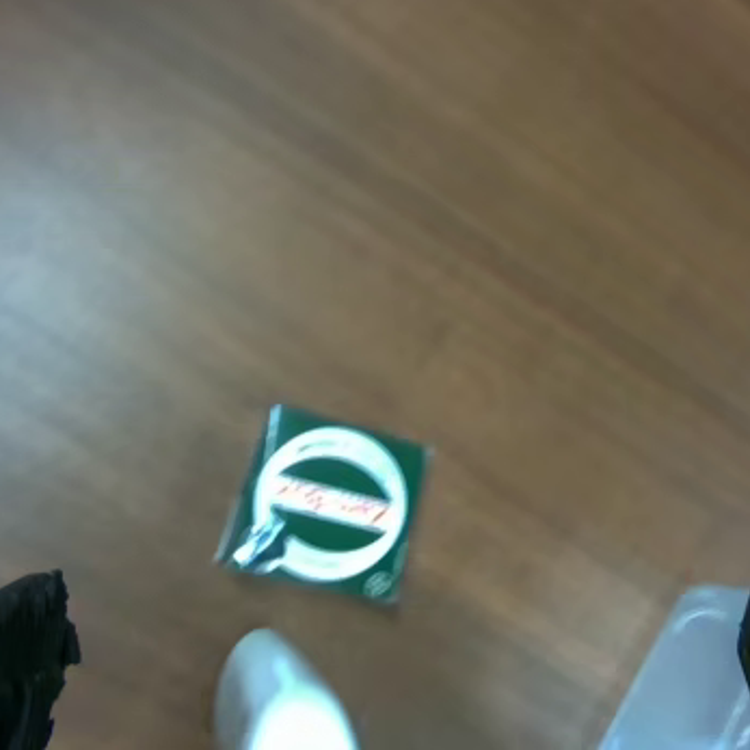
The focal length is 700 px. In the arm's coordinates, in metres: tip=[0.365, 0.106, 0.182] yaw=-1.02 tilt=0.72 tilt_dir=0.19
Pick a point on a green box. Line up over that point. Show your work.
Green box: at (318, 526)
Where the gripper would land: (265, 545)
Gap right in the image ≈ 0.019 m
Gap up in the image ≈ 0.007 m
Image right, in the arm's axes = (cos(yaw), sin(yaw)) = (cos(-1.02), sin(-1.02)) = (0.523, -0.852)
Image up, in the arm's axes = (-sin(yaw), cos(yaw)) = (0.852, 0.523)
Move = gap right × image right + gap up × image up = 0.019 × (0.523, -0.852) + 0.007 × (0.852, 0.523) = (0.016, -0.013) m
Target = tip + move = (0.365, 0.106) + (0.016, -0.013) = (0.381, 0.093) m
Length of the move = √(0.016² + (-0.013)²) = 0.021 m
Lined up before moving (within 0.02 m)? 0.021 ≥ 0.02, so no
